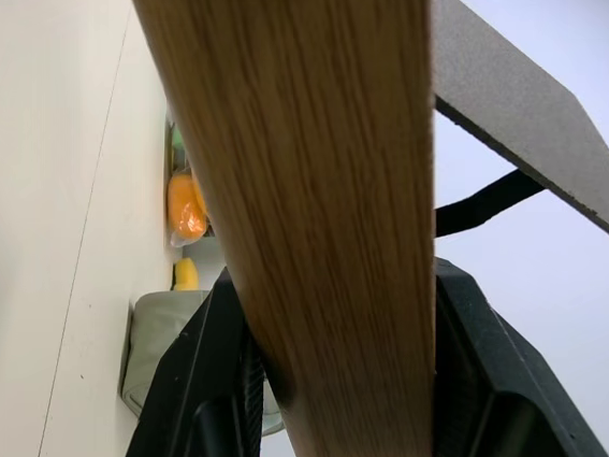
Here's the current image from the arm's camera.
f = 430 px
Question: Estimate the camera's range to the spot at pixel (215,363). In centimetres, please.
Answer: About 6 cm.

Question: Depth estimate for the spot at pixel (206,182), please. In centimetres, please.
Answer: About 6 cm.

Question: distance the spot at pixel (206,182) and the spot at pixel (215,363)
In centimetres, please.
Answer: About 3 cm.

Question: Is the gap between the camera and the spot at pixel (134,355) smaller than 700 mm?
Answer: Yes.

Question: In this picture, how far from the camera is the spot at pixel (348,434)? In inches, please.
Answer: About 3 in.

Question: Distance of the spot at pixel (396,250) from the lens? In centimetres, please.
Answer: About 6 cm.

